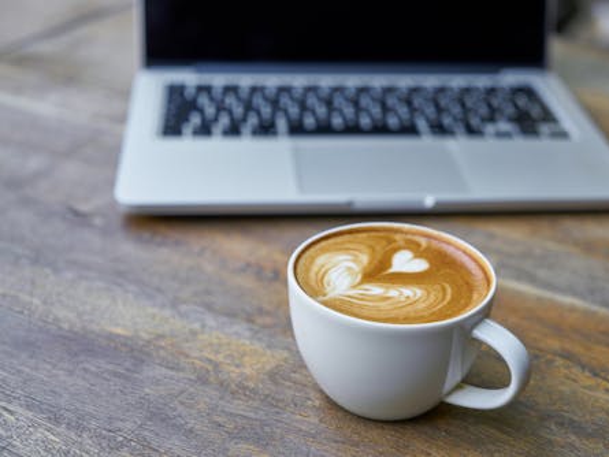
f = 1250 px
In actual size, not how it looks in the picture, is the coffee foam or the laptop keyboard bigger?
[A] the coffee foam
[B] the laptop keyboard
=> [B] the laptop keyboard
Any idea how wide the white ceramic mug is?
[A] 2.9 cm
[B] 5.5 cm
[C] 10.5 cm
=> [C] 10.5 cm
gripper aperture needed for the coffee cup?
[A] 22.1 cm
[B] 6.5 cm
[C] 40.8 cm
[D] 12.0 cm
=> [D] 12.0 cm
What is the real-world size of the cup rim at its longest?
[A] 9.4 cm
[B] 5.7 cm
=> [A] 9.4 cm
